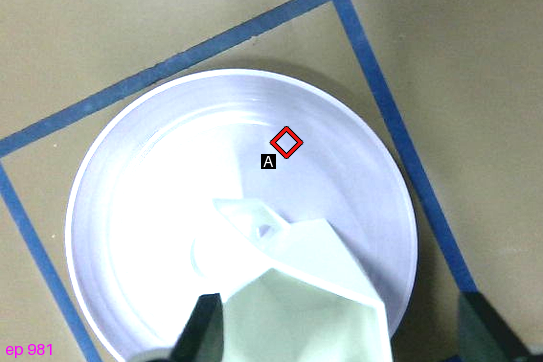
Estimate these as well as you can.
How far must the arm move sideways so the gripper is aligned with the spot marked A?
2.6 cm to the left
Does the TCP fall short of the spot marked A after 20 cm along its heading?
no
